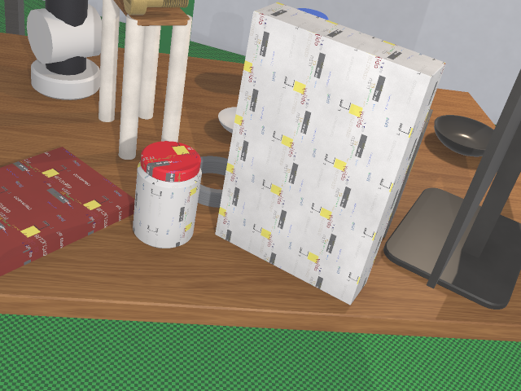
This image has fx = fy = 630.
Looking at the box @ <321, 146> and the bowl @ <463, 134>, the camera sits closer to the box.
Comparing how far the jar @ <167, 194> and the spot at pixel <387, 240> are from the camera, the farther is the spot at pixel <387, 240>.
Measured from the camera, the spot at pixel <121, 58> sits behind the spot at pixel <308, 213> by 48 cm.
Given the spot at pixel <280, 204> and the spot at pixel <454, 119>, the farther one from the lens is the spot at pixel <454, 119>.
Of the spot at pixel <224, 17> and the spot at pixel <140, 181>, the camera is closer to the spot at pixel <140, 181>.
